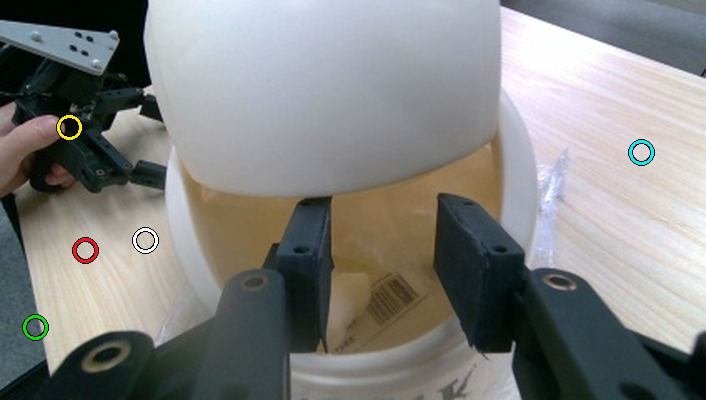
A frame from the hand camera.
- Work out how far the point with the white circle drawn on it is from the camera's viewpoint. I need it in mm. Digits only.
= 308
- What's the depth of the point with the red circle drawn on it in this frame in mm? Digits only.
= 307
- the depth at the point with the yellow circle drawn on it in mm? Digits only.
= 284
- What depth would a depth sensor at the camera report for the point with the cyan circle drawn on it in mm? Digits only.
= 314
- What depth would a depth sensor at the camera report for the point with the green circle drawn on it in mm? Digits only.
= 1042
